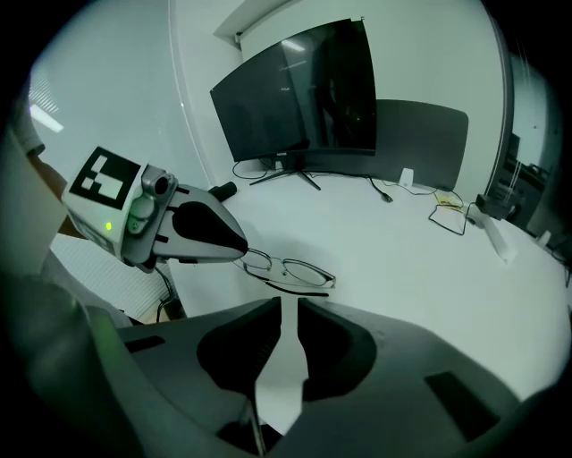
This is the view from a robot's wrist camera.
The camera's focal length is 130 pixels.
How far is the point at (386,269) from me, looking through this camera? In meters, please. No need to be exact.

I'd estimate 0.17 meters.

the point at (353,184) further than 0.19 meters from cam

yes

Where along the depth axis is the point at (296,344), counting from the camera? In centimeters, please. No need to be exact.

12 centimeters from the camera.

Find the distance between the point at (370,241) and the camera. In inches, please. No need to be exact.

Estimated at 9 inches.

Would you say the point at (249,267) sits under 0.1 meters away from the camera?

no

